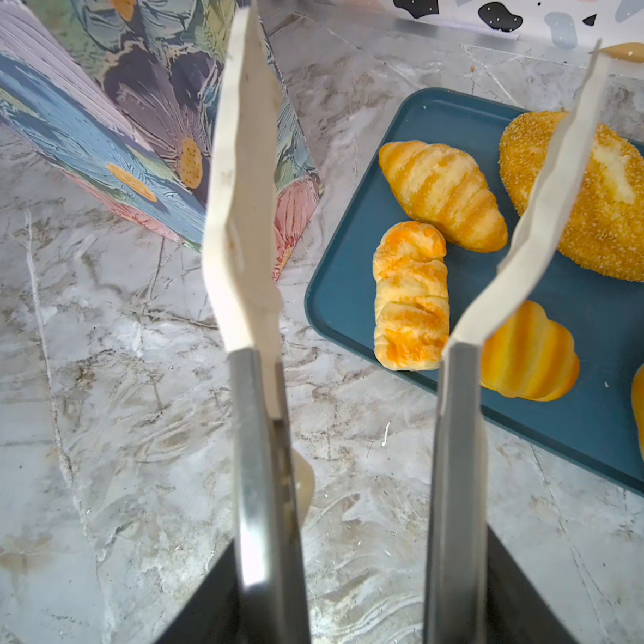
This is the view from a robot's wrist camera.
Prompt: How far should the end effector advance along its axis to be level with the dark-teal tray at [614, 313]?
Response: Roughly 20.3 centimetres.

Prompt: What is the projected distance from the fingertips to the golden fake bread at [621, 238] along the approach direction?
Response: Roughly 20.3 centimetres.

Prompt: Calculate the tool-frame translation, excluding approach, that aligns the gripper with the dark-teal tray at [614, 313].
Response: Right 20.6 centimetres, down 4.6 centimetres.

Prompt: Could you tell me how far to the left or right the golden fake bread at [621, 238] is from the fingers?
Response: Right 19.4 centimetres.

